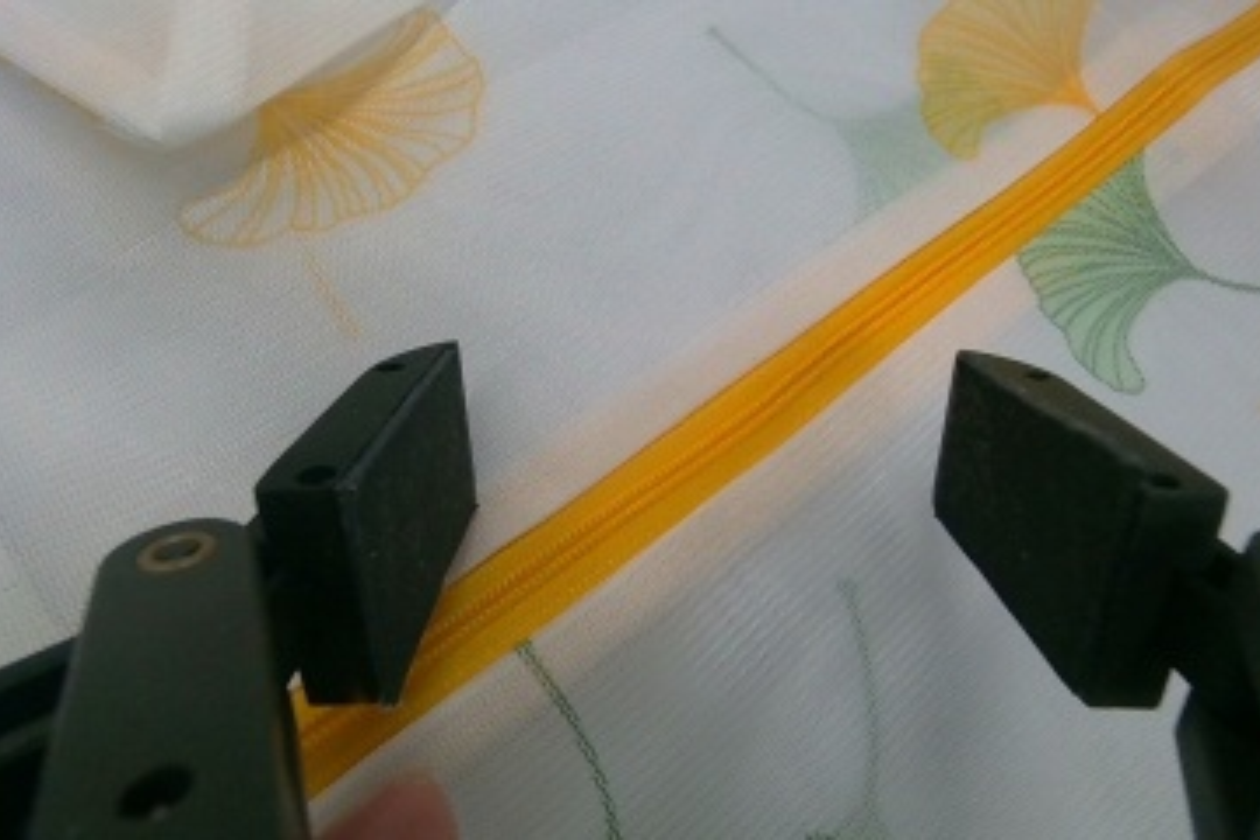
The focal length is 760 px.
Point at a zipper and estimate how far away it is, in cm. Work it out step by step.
Pixel: (824, 351)
Opposite edges: (784, 345), (828, 404)
Apparent size = √((828 − 784)² + (404 − 345)²) = 74 px
Real size ≈ 1.2 cm
Depth = focal length × real size ÷ apparent size = 760 × 1.2 ÷ 74 = 12.3 cm
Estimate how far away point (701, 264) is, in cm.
13.2
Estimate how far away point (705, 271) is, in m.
0.131
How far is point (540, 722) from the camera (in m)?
0.102
